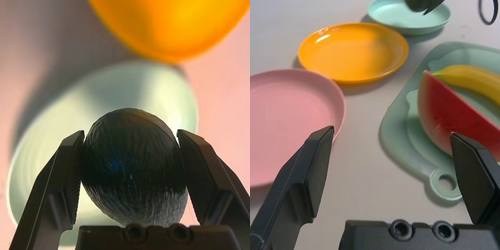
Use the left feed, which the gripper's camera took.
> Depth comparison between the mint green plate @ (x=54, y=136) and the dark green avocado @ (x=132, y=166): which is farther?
My answer is the mint green plate.
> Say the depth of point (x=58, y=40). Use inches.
Estimated at 5.3 inches.
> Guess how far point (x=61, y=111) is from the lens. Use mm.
I'd say 160 millimeters.
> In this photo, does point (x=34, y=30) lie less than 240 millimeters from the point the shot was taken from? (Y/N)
Y
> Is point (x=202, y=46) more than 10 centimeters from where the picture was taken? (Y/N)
Y
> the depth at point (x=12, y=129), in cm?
Approximately 14.5 centimeters.
